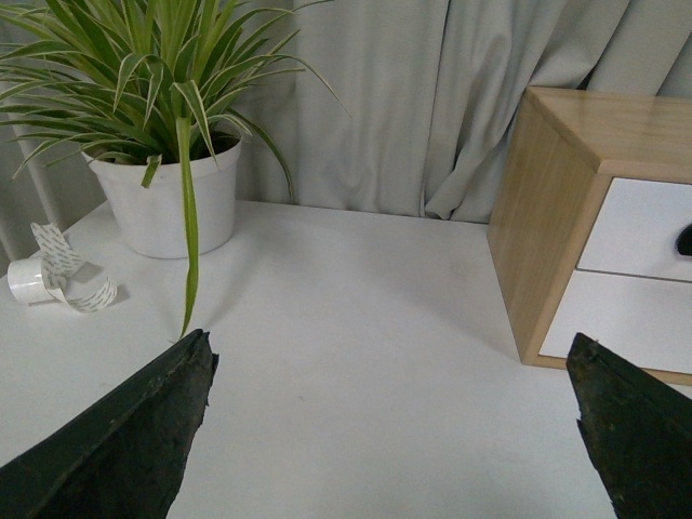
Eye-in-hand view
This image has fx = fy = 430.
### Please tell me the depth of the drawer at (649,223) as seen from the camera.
From the viewpoint of this photo, the drawer at (649,223) is 12 in away.

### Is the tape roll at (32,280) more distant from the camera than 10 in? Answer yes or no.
Yes.

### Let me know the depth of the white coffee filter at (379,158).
I can't tell, because I don't see any white coffee filter.

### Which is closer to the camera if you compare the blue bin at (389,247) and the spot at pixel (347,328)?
I don't see the blue bin anywhere in the frame.

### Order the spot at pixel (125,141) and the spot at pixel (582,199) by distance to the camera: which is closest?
Depth-wise, of the spot at pixel (125,141) and the spot at pixel (582,199), the nearer is the spot at pixel (582,199).

